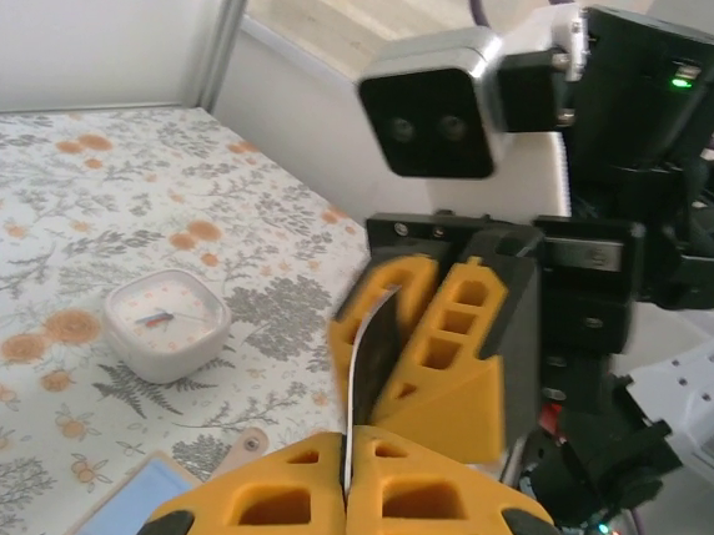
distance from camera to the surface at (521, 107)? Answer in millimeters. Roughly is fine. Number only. 150
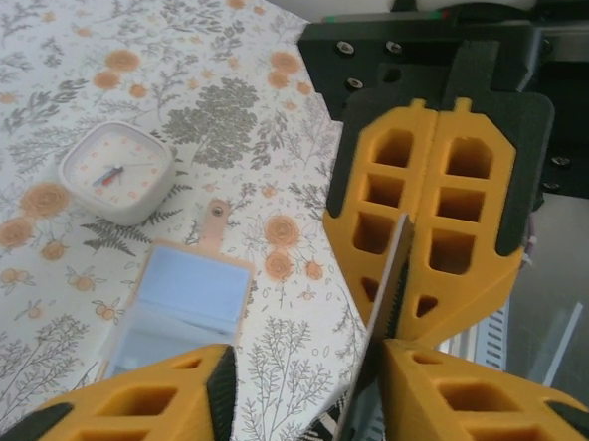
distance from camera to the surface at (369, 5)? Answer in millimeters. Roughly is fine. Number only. 674
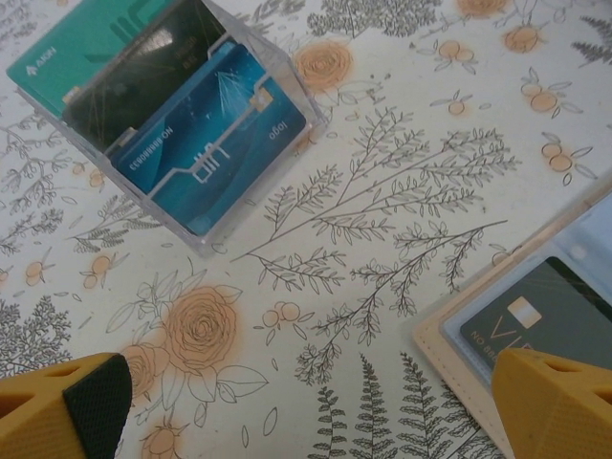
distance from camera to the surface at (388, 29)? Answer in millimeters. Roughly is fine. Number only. 236
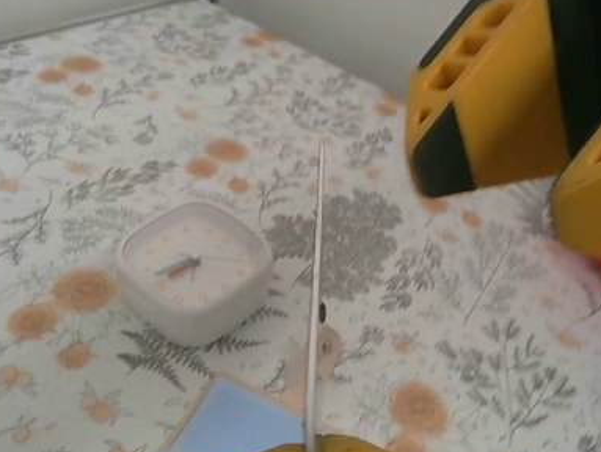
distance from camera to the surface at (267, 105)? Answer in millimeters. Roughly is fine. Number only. 672
